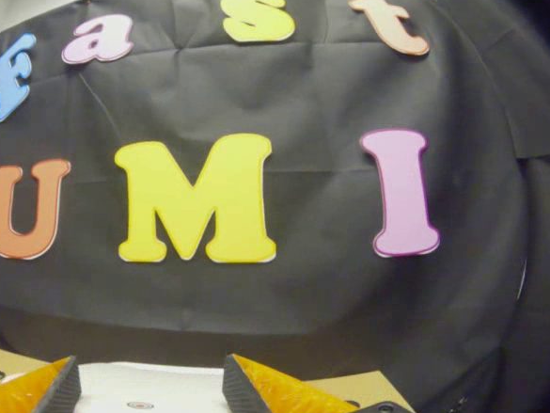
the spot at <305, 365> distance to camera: 24.0 in.
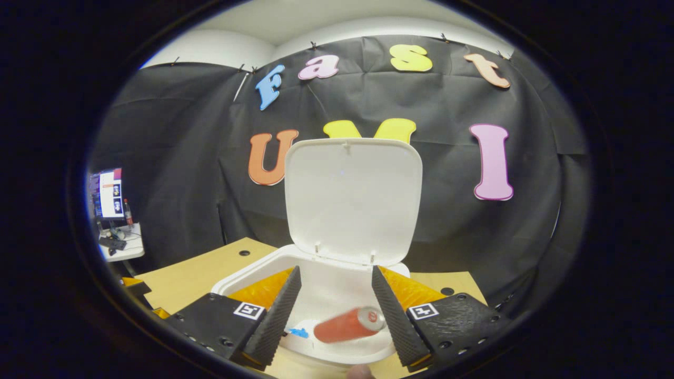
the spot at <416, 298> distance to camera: 3.2 in.
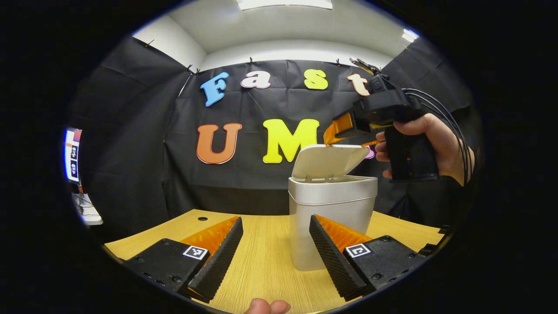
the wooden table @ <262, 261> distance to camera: 12.3 in.
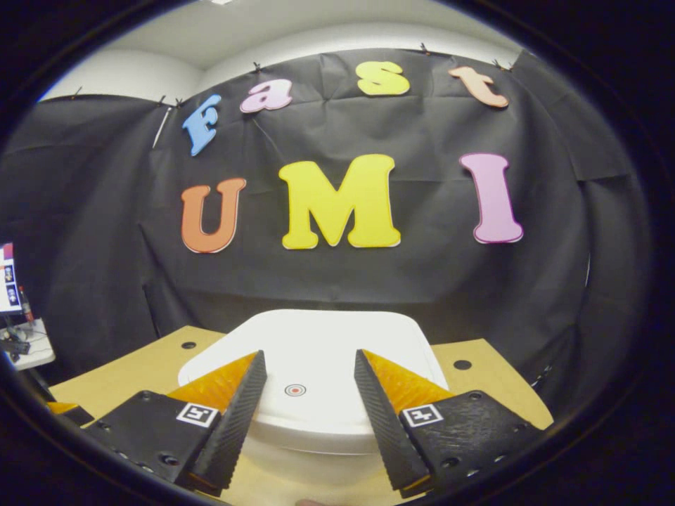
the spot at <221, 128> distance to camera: 28.0 in.
